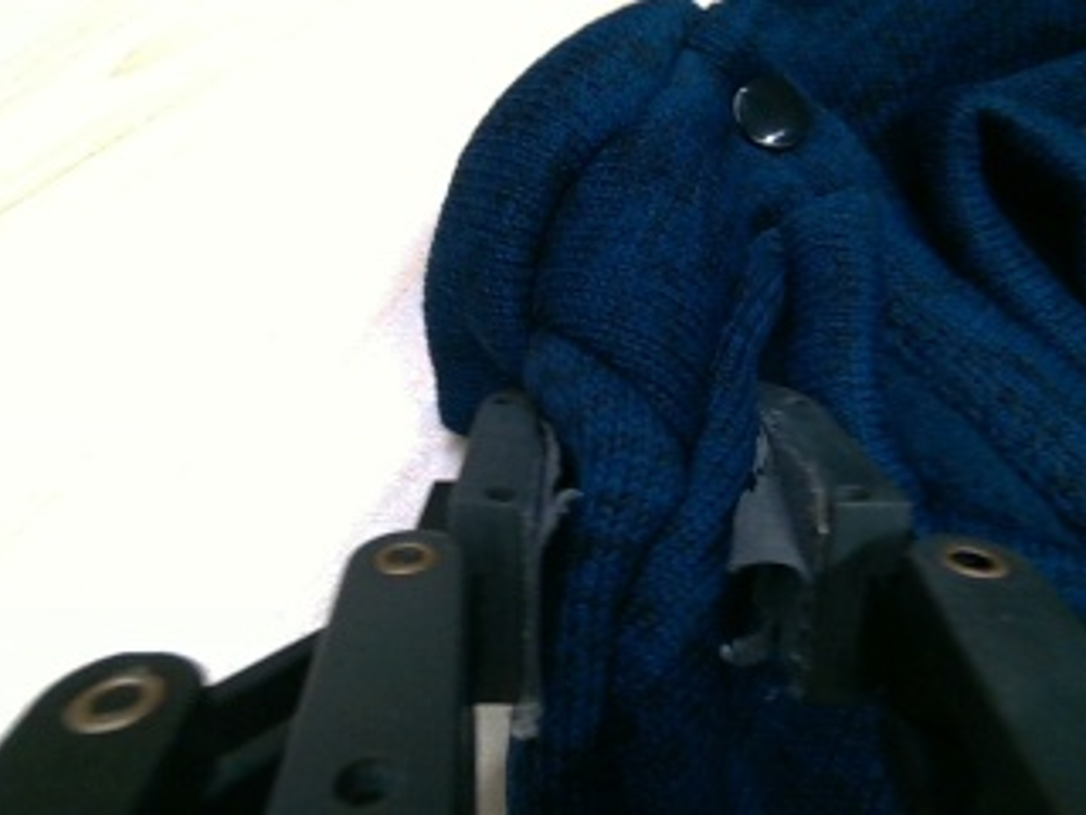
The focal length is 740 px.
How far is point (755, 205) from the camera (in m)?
0.097
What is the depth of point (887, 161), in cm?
11.8
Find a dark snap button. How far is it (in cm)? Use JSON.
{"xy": [775, 113], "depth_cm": 10.0}
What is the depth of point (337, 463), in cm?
11.8
